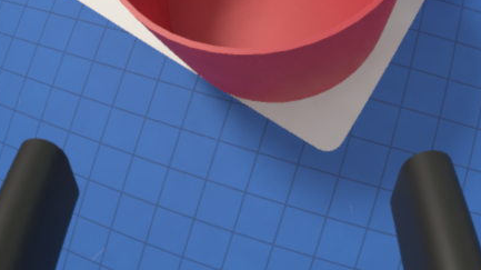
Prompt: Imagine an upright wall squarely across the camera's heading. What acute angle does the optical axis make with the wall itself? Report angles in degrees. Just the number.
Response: 12

